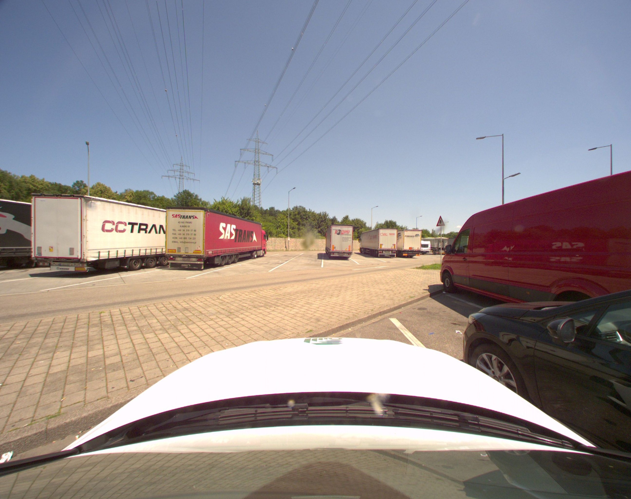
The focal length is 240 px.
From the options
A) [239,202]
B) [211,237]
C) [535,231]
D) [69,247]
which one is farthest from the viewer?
[239,202]

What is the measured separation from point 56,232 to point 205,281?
7812mm

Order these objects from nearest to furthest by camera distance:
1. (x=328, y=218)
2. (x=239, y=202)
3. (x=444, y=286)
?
(x=444, y=286) < (x=239, y=202) < (x=328, y=218)

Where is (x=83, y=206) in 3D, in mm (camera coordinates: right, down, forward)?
(-11417, -1994, 11413)

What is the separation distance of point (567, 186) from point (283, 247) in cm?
4582

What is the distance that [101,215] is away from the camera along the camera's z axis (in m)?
12.3

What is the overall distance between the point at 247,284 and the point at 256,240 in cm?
1743

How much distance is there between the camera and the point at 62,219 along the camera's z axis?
11.4 meters

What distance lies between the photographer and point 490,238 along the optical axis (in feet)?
19.1

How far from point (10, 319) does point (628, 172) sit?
1115 centimetres

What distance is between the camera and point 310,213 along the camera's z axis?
59646mm

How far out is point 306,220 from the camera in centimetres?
5770

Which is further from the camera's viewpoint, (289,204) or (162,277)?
(289,204)

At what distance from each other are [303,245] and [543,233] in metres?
48.3

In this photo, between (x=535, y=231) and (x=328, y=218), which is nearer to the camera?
(x=535, y=231)

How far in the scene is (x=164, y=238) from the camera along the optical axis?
48.4 feet

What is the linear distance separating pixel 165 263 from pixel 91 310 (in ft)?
42.7

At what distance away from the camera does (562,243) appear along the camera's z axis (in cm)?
392

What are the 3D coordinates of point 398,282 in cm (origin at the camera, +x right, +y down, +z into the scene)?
(315, 136, 944)

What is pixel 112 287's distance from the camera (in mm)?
9454

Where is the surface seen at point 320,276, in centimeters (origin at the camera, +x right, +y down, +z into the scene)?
(1, 147, 1244)

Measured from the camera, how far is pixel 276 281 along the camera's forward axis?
10.6m

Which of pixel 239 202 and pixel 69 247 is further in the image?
pixel 239 202
